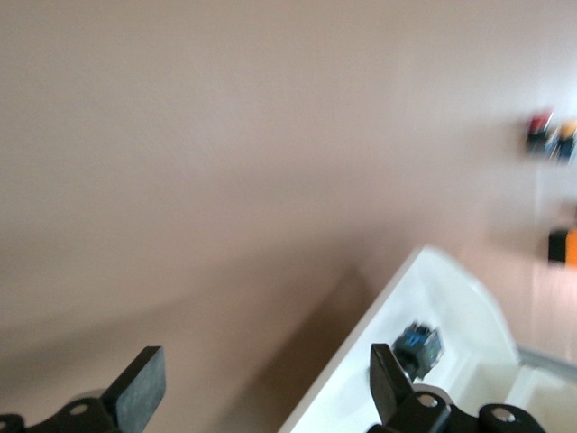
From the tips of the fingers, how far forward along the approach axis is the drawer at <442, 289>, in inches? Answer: 10.1 in
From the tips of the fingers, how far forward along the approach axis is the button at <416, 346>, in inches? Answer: 8.7 in
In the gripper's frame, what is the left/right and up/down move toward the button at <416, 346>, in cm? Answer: right by 15.2 cm, then down by 10.0 cm
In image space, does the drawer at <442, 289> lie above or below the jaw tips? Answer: above
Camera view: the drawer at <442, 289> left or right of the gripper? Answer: right
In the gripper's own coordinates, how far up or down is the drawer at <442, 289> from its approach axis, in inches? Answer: down by 1.7 in
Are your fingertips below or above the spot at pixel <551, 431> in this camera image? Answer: above
